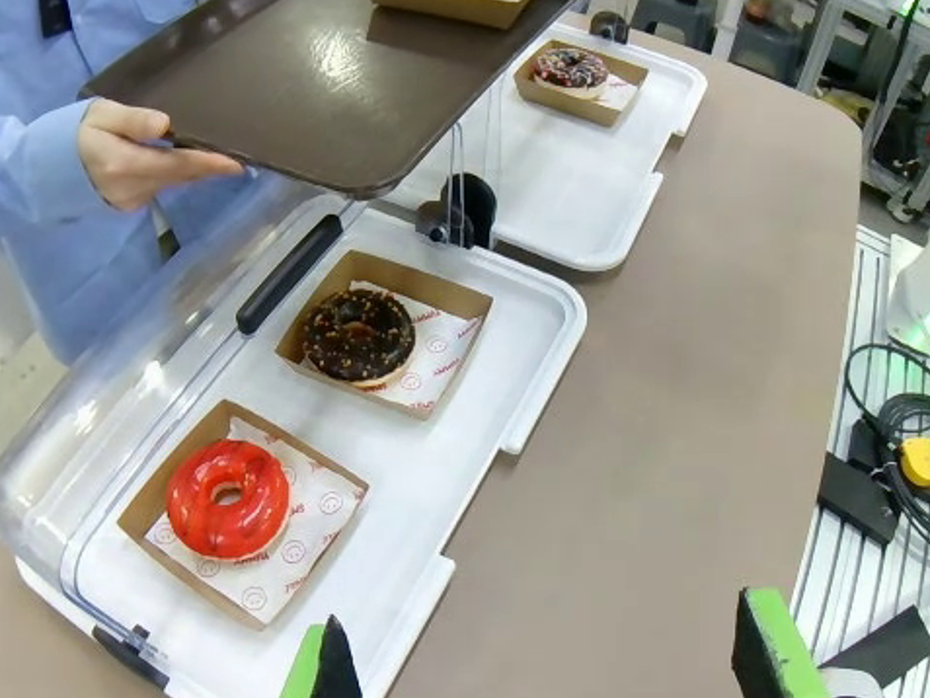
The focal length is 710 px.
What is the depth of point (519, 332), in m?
0.613
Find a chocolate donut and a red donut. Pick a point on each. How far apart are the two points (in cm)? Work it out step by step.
Chocolate donut: pixel (353, 332), depth ≈ 57.1 cm
Red donut: pixel (229, 500), depth ≈ 49.1 cm
Offset across the image ≈ 15.2 cm
Depth offset = 57.1 − 49.1 = 8.0 cm
Distance = √(offset across the image² + depth offset²) = √(15.2² + 8.0²) = 17.2 cm
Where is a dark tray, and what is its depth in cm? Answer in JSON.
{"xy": [287, 82], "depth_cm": 47.8}
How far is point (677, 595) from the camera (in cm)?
50.4
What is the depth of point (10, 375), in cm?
158.3
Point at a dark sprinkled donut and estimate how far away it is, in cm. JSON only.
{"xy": [570, 71], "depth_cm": 80.3}
